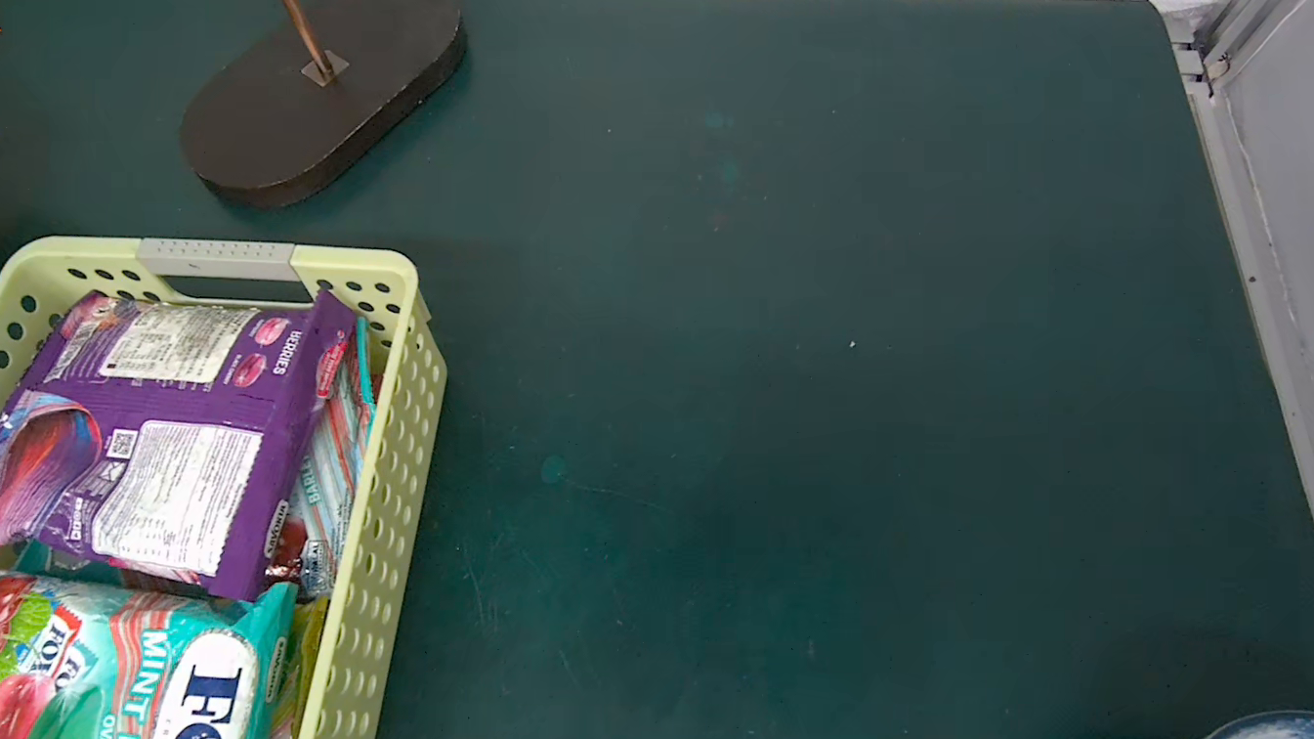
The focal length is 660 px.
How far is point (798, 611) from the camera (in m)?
0.325
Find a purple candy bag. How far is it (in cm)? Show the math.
Pixel: (134, 463)
Edges: (119, 565), (156, 304)
Apparent span = √((156 - 119)² + (565 - 304)²) = 264 px
Actual span ≈ 12.7 cm
Depth = focal length · actual span / apparent span = 660 · 12.7 / 264 = 31.8 cm
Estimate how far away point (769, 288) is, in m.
0.400
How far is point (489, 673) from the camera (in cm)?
32.0
